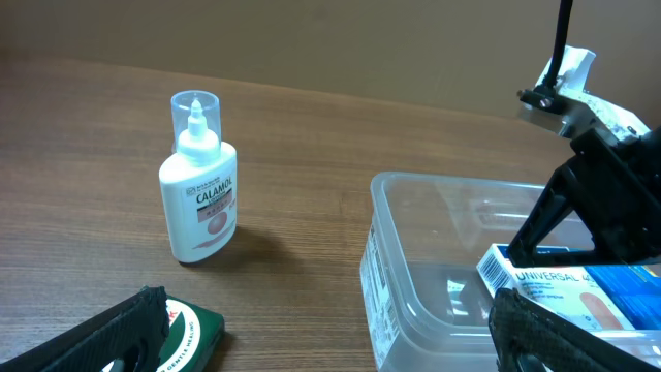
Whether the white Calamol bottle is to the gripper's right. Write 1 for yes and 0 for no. 0
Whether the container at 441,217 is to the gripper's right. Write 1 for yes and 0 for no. 1
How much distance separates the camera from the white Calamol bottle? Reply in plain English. The distance between the lens and the white Calamol bottle is 22.9 cm.
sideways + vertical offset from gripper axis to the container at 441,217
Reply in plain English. The alignment correction needed for the container at 441,217 in the gripper's own frame is 9.3 cm to the right and 7.4 cm down.
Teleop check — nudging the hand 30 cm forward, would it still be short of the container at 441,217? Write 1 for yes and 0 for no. 0
